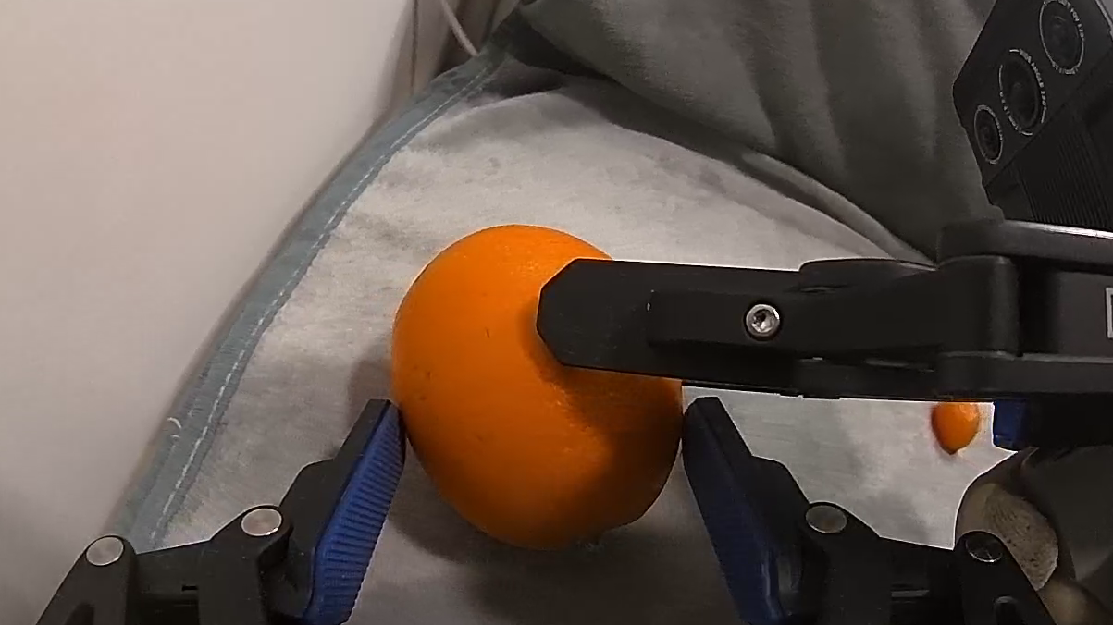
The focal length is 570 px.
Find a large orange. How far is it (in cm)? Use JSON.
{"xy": [528, 415], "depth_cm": 10.2}
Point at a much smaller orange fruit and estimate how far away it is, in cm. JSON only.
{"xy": [956, 429], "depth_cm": 20.5}
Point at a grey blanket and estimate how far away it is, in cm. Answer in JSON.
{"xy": [537, 165], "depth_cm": 24.4}
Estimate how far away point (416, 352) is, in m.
0.113
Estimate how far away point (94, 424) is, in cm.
8.9
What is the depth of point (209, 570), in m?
0.062
